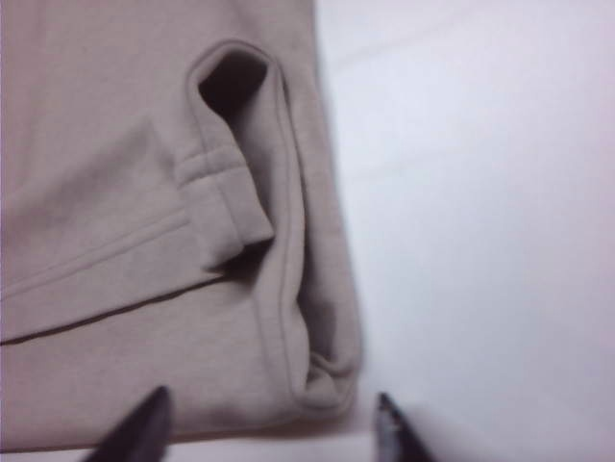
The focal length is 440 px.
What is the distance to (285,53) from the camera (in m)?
0.126

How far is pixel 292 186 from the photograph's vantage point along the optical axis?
119mm

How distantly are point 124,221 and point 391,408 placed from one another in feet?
0.385

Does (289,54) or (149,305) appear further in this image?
(149,305)

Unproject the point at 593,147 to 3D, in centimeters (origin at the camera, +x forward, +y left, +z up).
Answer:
(9.3, -6.0, 1.7)

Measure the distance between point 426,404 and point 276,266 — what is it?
0.052 meters

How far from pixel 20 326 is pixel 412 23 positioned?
0.198 metres

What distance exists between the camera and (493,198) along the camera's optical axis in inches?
4.06

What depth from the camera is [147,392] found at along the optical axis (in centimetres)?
14.8

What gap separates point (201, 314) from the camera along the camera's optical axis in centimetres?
14.2

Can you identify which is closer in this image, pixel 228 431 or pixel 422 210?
pixel 422 210

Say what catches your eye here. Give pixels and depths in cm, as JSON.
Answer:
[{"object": "doubled-back sleeve", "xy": [240, 192], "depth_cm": 11.1}]

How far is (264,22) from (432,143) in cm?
6.5

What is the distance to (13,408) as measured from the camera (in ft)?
0.627

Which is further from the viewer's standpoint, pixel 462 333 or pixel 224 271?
pixel 224 271

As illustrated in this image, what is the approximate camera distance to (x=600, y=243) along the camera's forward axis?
0.092m

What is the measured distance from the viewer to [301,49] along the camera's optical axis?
0.127 meters

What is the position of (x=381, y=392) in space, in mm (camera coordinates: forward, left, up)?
(116, -18, -43)
